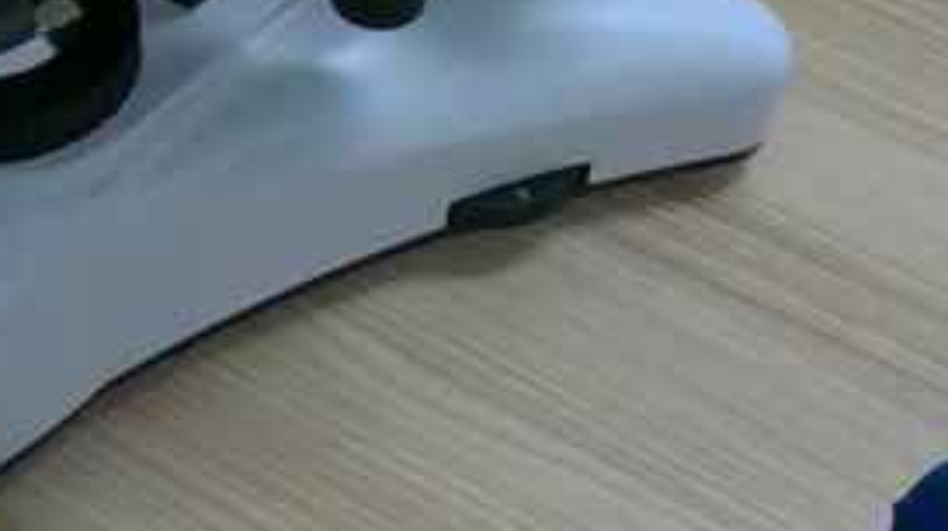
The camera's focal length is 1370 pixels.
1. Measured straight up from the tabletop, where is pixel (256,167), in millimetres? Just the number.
57
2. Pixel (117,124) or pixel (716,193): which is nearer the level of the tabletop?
pixel (716,193)
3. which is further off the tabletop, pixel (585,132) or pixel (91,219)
pixel (91,219)
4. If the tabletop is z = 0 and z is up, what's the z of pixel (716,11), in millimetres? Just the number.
45
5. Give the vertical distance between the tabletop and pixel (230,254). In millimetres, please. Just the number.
38
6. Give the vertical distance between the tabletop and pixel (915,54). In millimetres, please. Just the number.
0
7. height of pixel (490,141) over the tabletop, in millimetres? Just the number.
41
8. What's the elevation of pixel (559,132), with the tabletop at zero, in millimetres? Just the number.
37
